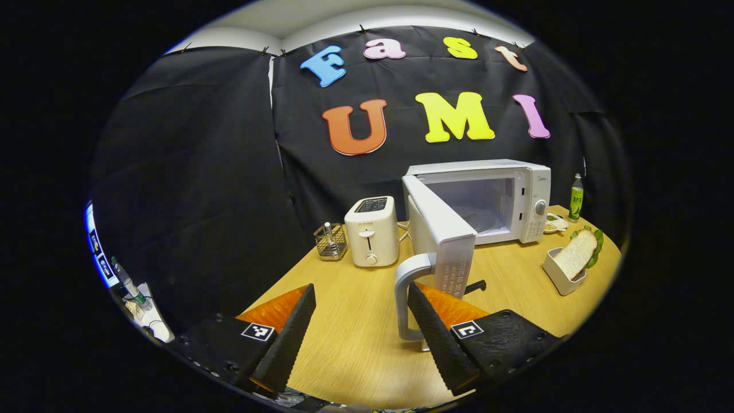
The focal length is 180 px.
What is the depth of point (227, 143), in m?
0.544
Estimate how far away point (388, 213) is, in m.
0.415
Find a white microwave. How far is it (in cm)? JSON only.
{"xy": [495, 190], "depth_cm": 46.3}
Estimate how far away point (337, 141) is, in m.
0.760
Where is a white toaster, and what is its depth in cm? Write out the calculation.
Location: (370, 218)
Edges: (347, 235), (397, 229)
Apparent size = sqrt((397 - 347)^2 + (235 - 229)^2) = 50 px
Physical size ≈ 11.8 cm
Distance = focal length * physical size / apparent size = 180 * 11.8 / 50 = 42.5 cm
